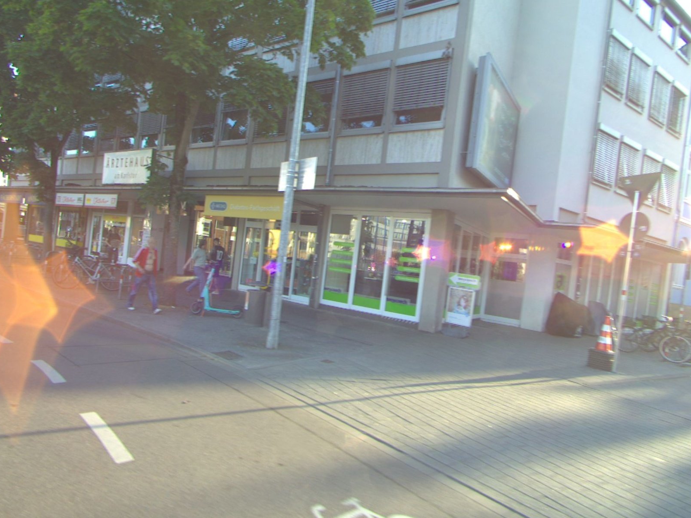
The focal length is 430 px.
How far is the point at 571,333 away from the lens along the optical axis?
13.1 m

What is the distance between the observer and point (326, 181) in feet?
42.5

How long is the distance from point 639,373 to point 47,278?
15.9m

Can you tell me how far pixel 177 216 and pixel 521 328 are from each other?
35.5 feet

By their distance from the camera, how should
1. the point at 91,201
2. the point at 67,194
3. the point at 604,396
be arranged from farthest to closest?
1. the point at 67,194
2. the point at 91,201
3. the point at 604,396

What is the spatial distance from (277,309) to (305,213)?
346 inches

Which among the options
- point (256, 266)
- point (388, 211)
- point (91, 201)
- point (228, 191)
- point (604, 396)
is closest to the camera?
point (604, 396)

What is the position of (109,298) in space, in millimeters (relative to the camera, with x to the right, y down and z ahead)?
(-5839, 953, 10316)

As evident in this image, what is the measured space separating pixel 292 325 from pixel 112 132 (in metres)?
6.23

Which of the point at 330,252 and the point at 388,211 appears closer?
the point at 388,211

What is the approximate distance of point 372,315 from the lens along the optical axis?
11.9 metres

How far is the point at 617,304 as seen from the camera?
16.6 meters

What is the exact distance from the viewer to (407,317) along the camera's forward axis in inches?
446

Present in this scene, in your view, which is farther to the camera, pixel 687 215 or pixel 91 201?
pixel 687 215

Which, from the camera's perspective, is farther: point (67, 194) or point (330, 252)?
point (67, 194)

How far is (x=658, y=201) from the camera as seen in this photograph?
58.4 feet

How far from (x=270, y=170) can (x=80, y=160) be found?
13513mm

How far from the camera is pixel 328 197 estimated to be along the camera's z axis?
11.1 metres

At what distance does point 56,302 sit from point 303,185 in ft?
21.2

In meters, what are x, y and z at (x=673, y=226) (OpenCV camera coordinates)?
(14.03, -1.34, 18.78)

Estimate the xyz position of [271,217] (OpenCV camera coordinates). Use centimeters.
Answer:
(-210, -112, 1196)

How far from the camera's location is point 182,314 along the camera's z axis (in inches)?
367

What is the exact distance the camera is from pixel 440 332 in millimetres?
10947
